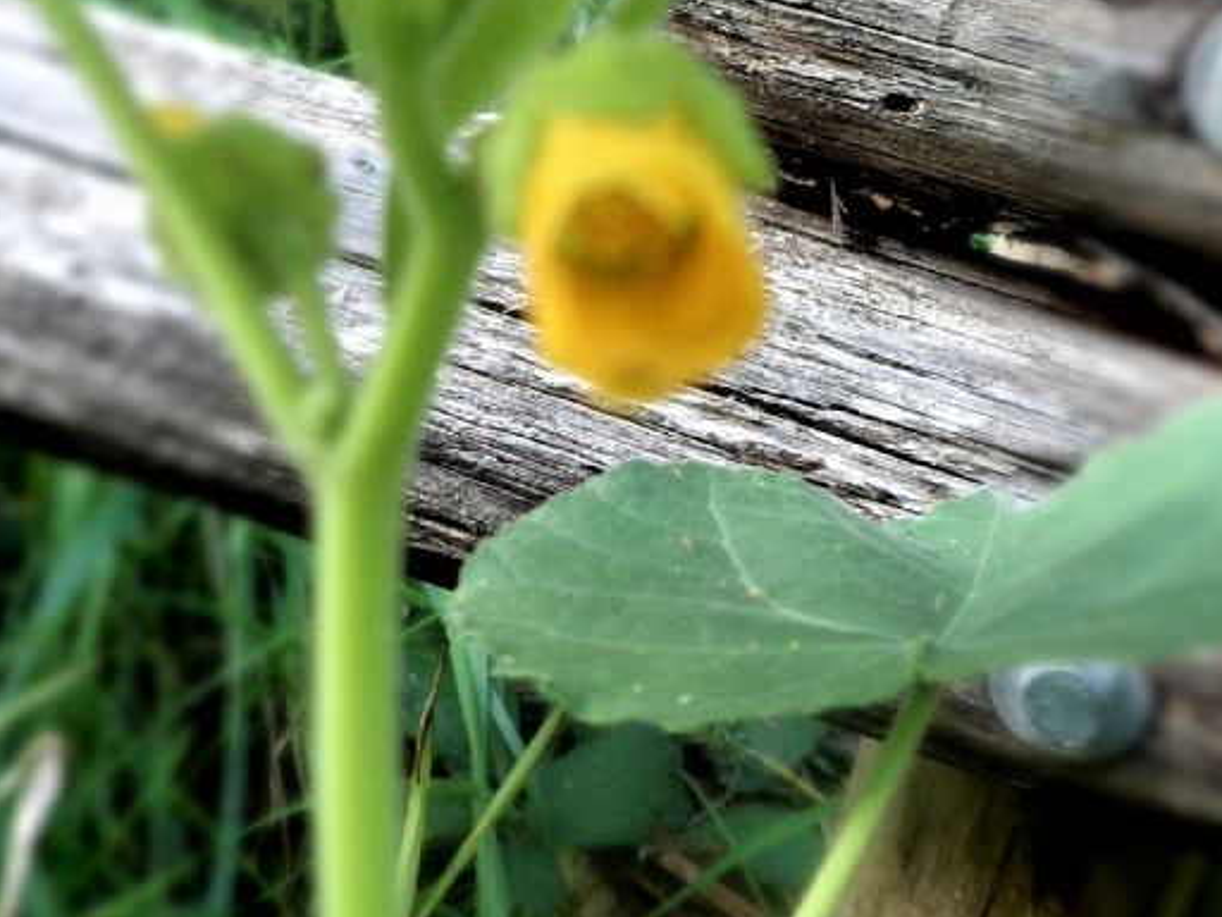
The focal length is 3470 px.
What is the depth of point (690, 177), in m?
0.230
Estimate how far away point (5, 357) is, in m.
0.364
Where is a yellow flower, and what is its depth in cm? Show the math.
Position in the image: (636, 254)
Edge pixels: (595, 115), (676, 388)
Span in the image = √((676 − 595)² + (388 − 115)²) = 285 px
Real span ≈ 1.9 cm
Distance from the camera = focal length × real span ÷ span in the image = 3470 × 1.9 ÷ 285 = 23.1 cm
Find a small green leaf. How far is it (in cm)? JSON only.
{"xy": [951, 571], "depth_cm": 33.8}
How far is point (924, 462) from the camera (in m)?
0.383
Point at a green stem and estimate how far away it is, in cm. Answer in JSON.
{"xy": [371, 638], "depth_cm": 22.8}
